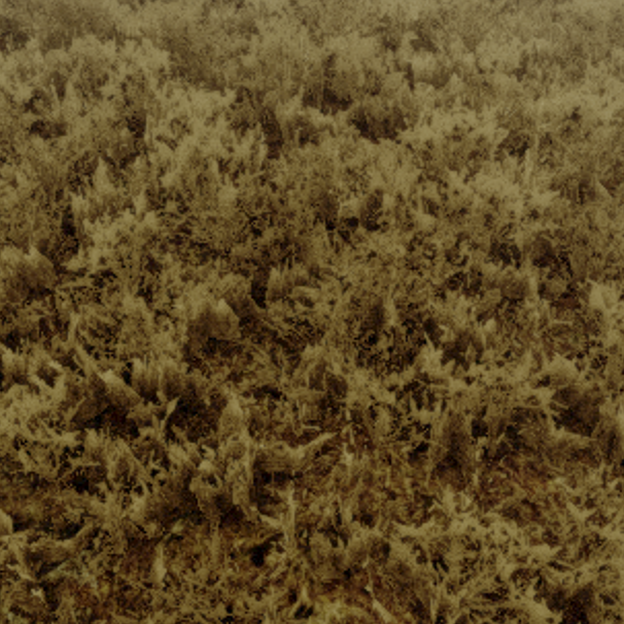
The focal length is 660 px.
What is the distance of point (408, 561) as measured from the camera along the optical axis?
2750 mm

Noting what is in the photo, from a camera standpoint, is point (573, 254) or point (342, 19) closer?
point (573, 254)

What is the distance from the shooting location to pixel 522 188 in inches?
153

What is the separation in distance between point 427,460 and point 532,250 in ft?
4.32

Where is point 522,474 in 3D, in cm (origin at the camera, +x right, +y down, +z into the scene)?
(94, 70, 319)

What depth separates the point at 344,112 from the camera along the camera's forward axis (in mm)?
4611

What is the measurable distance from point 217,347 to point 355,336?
77cm

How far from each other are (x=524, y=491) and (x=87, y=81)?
422 cm

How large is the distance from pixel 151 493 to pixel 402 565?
1.13 metres

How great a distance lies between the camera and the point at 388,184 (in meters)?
3.64

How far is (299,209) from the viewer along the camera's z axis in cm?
346

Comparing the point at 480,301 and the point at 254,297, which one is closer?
the point at 480,301

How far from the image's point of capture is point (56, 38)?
17.4 ft

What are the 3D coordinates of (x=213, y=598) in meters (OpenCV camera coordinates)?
(-0.40, 1.10, 2.78)

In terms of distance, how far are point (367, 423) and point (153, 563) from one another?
1090mm

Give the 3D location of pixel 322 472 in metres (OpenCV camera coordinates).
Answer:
(0.04, 0.71, 3.18)

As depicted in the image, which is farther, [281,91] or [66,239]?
[281,91]

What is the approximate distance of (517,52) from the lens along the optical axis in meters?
4.72

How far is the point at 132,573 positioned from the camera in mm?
2895

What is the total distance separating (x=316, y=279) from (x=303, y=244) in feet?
0.66

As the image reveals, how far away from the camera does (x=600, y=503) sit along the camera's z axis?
3.07m

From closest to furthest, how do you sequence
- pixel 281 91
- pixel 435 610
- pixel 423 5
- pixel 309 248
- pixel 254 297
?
pixel 435 610
pixel 309 248
pixel 254 297
pixel 281 91
pixel 423 5

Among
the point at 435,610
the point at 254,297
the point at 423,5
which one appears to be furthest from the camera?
the point at 423,5
